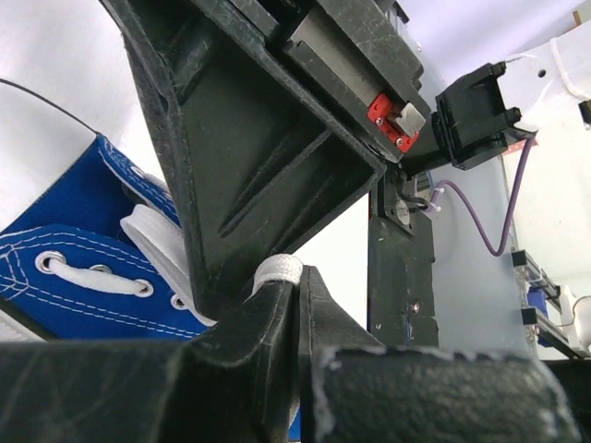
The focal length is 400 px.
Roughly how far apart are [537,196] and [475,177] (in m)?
1.94

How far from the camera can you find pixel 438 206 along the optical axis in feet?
1.78

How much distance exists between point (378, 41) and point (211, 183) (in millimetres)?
59

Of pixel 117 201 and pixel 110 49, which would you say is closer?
pixel 117 201

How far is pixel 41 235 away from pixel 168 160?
67 millimetres

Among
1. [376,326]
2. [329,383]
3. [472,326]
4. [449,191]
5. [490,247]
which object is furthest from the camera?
[490,247]

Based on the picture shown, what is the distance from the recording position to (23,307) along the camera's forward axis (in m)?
0.15

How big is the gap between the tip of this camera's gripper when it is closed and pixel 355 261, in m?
0.23

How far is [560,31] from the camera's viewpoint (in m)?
0.68

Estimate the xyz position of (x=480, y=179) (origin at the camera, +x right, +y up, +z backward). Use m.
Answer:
(0.361, 0.082, -0.763)

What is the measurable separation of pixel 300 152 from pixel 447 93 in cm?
34.0

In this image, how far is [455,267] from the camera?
0.55 m

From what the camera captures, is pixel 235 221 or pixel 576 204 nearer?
pixel 235 221

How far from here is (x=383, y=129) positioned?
4.50 inches

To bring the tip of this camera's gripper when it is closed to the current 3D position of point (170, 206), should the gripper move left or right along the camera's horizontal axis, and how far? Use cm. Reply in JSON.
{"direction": "left", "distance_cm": 5.5}

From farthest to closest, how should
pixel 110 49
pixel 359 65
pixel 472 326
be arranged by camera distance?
pixel 472 326 > pixel 110 49 > pixel 359 65

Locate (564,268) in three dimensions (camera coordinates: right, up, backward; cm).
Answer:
(147.8, -25.6, -211.2)

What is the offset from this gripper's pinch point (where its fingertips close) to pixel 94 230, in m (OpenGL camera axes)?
(-0.081, 0.015, -0.012)

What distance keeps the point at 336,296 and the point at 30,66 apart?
0.824 ft

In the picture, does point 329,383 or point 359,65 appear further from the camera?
point 359,65

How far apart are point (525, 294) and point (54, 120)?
0.89 meters

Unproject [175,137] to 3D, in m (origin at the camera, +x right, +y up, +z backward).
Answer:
(-0.030, 0.021, -0.104)

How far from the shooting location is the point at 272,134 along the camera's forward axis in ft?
0.38

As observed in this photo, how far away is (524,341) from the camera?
0.72m

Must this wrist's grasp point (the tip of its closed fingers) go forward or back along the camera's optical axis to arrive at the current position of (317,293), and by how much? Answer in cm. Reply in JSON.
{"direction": "back", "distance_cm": 4.0}

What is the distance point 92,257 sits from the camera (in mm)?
157

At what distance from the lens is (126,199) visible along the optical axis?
172 mm
